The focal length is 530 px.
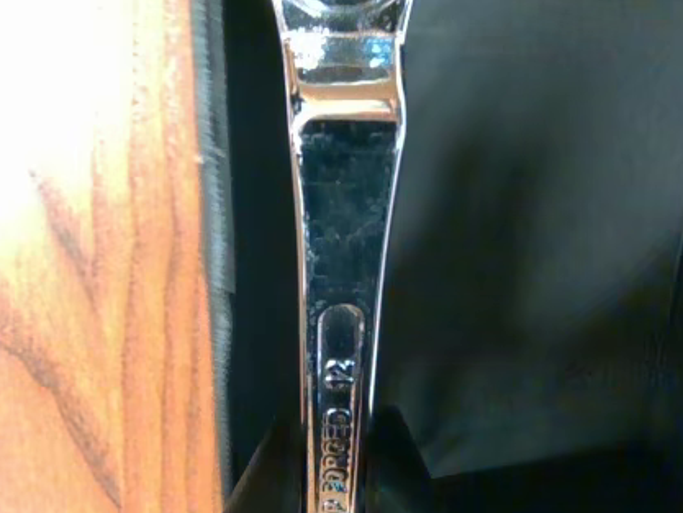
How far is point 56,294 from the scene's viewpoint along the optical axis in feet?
0.501

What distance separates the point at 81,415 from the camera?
166mm

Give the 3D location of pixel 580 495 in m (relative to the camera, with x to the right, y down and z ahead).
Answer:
(0.091, 0.092, 0.210)

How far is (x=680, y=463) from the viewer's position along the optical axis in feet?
0.689

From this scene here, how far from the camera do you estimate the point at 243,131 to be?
0.506 ft

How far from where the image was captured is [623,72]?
7.24 inches

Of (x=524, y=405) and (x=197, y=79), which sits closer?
(x=197, y=79)

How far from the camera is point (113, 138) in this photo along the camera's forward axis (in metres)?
0.145

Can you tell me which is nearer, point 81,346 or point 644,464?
point 81,346

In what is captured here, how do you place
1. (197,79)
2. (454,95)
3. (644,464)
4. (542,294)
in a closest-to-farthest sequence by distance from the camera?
(197,79) < (454,95) < (542,294) < (644,464)

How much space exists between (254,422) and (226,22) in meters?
0.129

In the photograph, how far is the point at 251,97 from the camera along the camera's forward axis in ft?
0.499

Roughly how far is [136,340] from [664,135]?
0.194 metres

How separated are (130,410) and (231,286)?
0.179 ft

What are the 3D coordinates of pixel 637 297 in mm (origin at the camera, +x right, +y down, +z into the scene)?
(114, 16, 213)

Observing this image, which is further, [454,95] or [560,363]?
[560,363]

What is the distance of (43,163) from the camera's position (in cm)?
14.2

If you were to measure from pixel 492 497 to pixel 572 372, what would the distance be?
58 mm

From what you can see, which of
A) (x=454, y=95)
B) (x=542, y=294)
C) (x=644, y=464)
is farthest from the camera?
(x=644, y=464)

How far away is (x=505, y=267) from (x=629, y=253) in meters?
0.052

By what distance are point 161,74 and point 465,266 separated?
0.116 meters

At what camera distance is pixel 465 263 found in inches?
7.36

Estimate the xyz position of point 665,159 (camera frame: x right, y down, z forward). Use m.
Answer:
(0.115, -0.035, 0.199)
